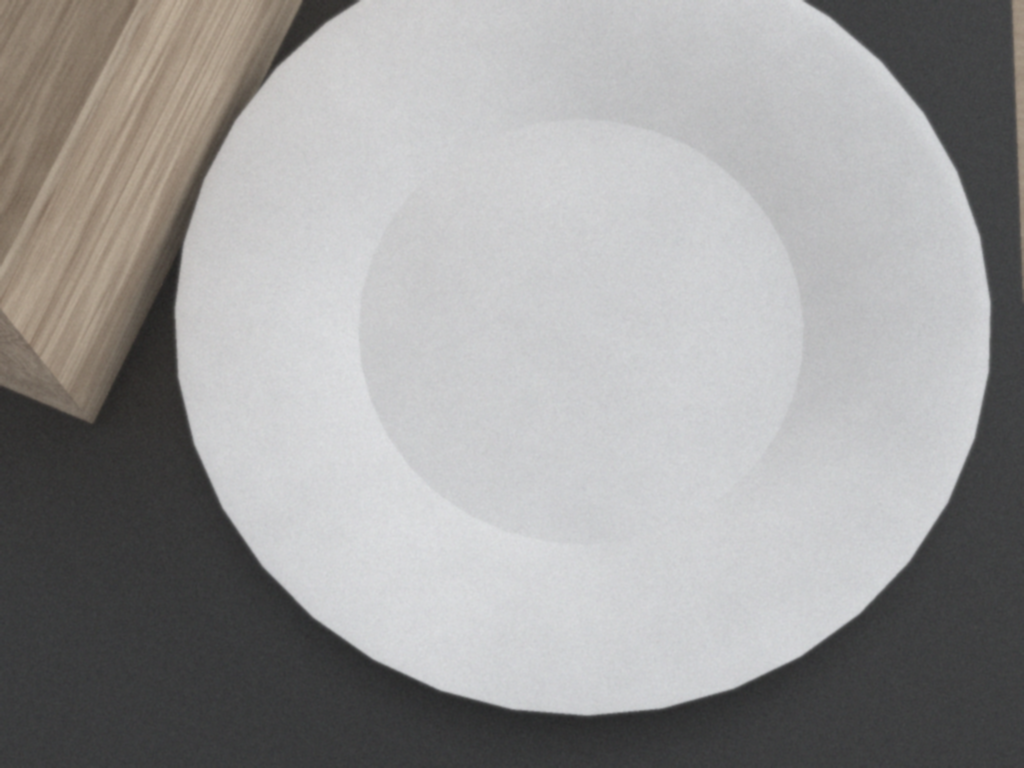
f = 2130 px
Input: From the camera, how far is the spot at pixel x=258, y=245? Use millimetres. A rough figure will do.
Output: 430
Input: From the camera, how far is the plate at x=583, y=339? Use millimetres. A rough figure will do.
Output: 433
Input: From the camera, how far is the spot at pixel x=104, y=266? Use millimetres. A rough figure will do.
Output: 403
Input: From the camera, how far is the spot at pixel x=71, y=368? Use millimetres. A rough figure will do.
Output: 408
